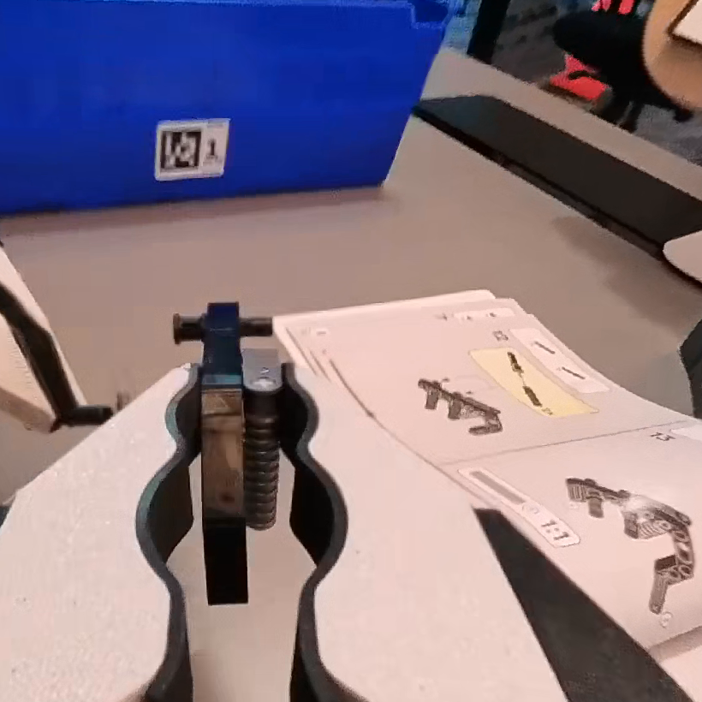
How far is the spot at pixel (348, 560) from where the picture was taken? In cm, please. 8.4cm
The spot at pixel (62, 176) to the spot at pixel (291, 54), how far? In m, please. 0.131m
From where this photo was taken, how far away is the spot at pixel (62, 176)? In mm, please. 343mm
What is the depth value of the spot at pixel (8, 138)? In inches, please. 12.5in
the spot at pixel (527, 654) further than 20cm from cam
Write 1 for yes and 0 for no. 0
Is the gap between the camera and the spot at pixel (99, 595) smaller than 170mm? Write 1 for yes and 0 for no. 1
